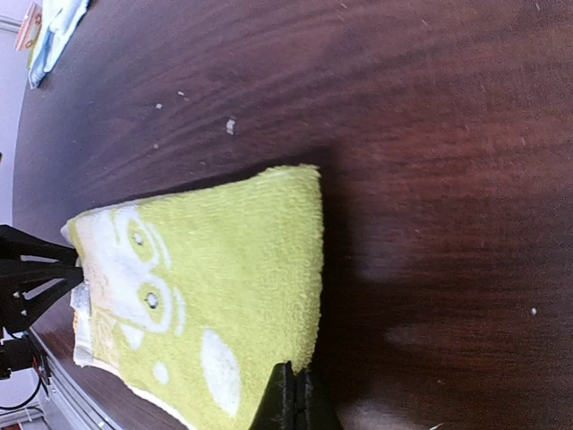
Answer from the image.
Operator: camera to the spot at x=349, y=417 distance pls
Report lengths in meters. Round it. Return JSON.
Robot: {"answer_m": 0.11}
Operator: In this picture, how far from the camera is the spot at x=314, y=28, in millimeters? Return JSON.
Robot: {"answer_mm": 116}
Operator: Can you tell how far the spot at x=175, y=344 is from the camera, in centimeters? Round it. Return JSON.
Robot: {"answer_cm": 14}
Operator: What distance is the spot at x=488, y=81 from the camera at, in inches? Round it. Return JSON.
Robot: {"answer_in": 3}
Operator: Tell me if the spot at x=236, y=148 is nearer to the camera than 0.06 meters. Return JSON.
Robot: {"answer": false}
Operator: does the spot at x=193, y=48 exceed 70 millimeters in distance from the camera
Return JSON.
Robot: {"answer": true}
